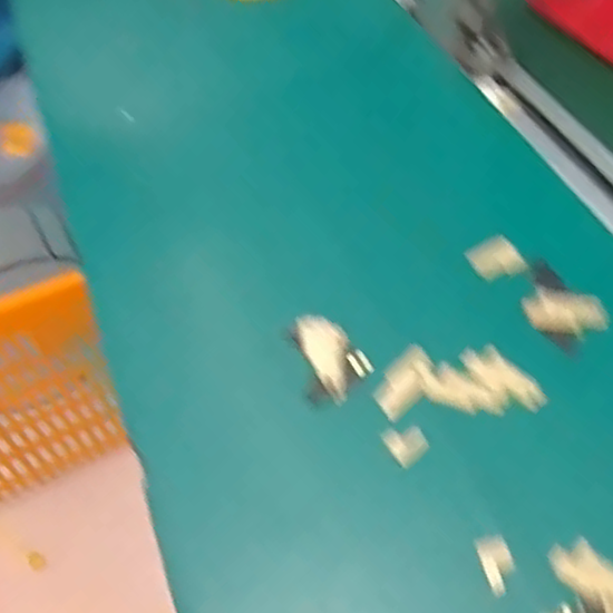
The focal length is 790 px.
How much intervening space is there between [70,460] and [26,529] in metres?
0.110

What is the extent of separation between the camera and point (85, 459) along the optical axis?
1192 millimetres

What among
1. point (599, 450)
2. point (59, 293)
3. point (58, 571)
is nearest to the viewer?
point (599, 450)

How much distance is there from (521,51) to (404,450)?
0.351 m

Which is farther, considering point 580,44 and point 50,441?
point 50,441

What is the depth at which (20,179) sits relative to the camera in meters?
0.983

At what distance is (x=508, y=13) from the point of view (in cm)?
59.6

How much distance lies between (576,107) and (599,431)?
0.236 m

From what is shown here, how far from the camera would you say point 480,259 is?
464mm

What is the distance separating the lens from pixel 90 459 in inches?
47.12

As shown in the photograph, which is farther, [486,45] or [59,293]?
[59,293]

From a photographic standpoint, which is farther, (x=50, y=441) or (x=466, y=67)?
(x=50, y=441)

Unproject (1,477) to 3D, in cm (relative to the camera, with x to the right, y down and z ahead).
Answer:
(-42.9, 24.1, 114.2)

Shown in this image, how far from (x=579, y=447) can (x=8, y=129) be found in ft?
2.339

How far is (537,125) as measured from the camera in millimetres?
543

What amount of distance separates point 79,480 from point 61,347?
0.249 meters

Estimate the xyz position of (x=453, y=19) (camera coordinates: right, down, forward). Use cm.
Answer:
(10.6, -20.7, 56.3)

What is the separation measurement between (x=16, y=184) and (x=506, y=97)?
65.9cm

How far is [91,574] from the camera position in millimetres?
1123

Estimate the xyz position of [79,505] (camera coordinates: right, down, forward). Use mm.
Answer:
(-326, 286, 1164)

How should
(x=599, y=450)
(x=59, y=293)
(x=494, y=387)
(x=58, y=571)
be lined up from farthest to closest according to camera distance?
1. (x=58, y=571)
2. (x=59, y=293)
3. (x=599, y=450)
4. (x=494, y=387)

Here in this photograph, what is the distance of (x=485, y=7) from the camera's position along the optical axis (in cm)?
56.5

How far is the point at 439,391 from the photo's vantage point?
419mm
